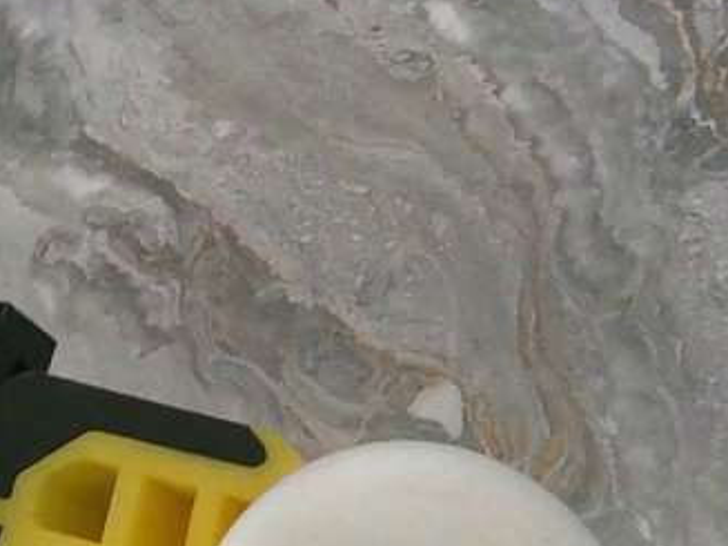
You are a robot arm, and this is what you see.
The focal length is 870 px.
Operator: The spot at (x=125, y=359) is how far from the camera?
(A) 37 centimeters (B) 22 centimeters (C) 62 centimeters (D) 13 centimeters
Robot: (A) 37 centimeters
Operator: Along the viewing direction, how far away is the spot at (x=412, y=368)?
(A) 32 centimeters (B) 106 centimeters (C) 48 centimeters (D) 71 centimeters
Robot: (A) 32 centimeters
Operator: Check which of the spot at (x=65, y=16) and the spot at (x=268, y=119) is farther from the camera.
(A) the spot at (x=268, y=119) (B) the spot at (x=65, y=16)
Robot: (B) the spot at (x=65, y=16)
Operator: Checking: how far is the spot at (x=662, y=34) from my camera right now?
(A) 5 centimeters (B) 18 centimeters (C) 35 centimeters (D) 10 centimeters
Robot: (C) 35 centimeters
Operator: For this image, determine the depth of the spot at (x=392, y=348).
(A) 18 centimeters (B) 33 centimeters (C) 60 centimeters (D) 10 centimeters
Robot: (B) 33 centimeters
